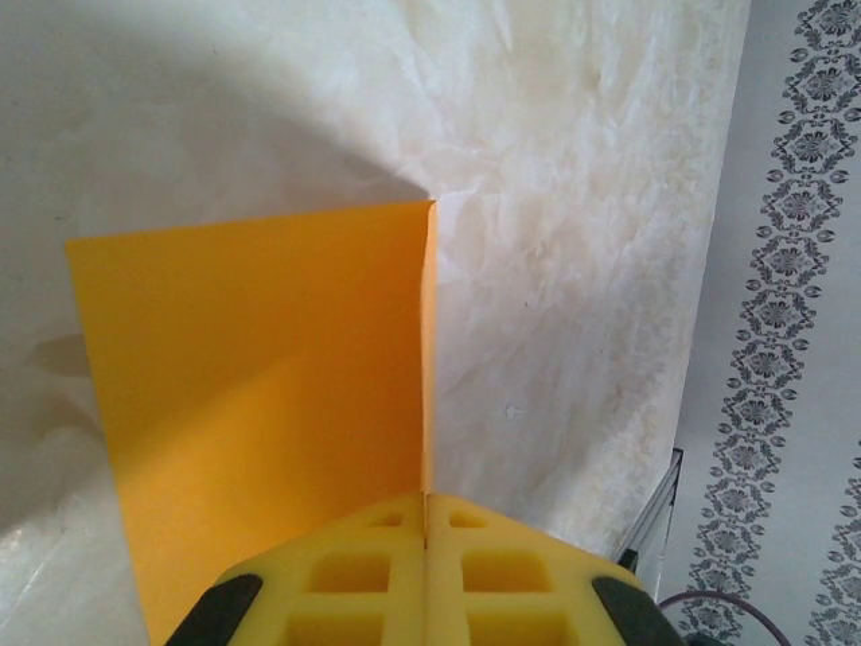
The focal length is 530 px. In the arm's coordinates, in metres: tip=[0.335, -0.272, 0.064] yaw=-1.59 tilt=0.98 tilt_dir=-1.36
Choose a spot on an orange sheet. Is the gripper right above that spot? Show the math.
Orange sheet: at (256, 404)
Spot straight below the gripper: (253, 446)
Gap right in the image ≈ 0.002 m
Gap up in the image ≈ 0.009 m
Image right, in the arm's axes = (cos(yaw), sin(yaw)) = (cos(-1.59), sin(-1.59)) = (-0.019, -1.000)
Image up, in the arm's axes = (-sin(yaw), cos(yaw)) = (1.000, -0.019)
Move = gap right × image right + gap up × image up = 0.002 × (-0.019, -1.000) + 0.009 × (1.000, -0.019) = (0.009, -0.002) m
Target = tip + move = (0.335, -0.272) + (0.009, -0.002) = (0.344, -0.274) m
Length of the move = √(0.009² + (-0.002)²) = 0.009 m
Lined up (within 0.02 m)? 0.009 < 0.02, so yes
